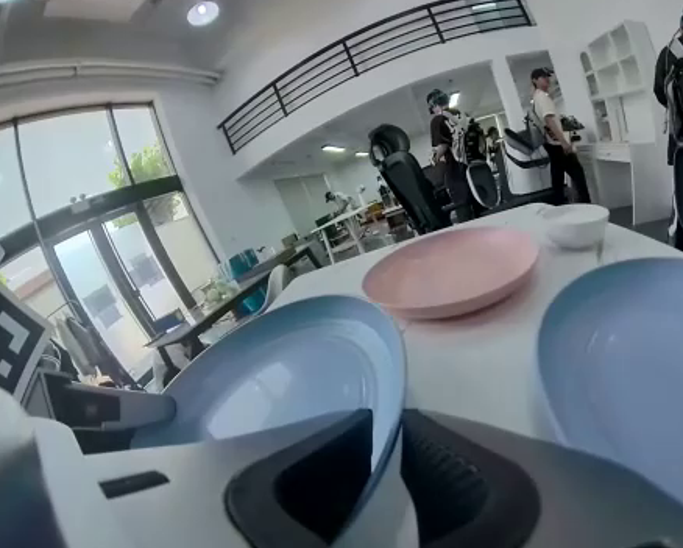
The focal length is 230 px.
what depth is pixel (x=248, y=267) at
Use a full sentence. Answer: The z-distance from the camera to pixel (x=248, y=267) is 355.3 centimetres.
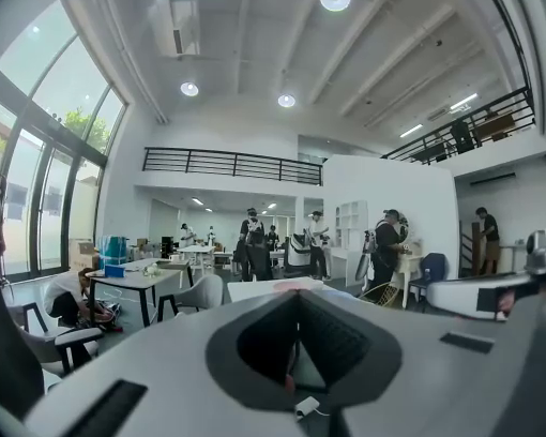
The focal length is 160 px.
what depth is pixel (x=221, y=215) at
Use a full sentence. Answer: The z-distance from the camera to pixel (x=221, y=215) is 761.5 centimetres.
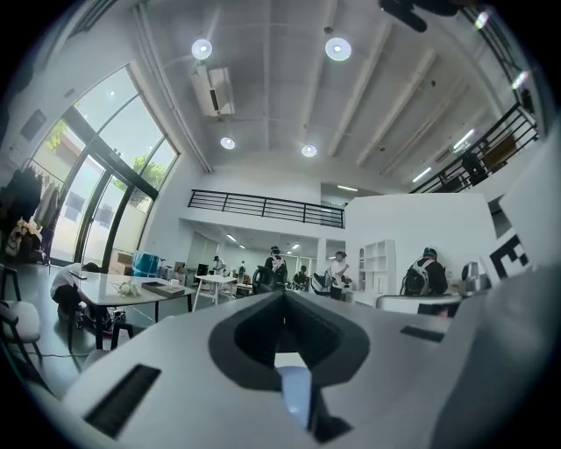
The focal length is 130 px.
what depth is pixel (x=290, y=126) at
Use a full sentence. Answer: The z-distance from the camera to pixel (x=290, y=126) is 429.1 centimetres.
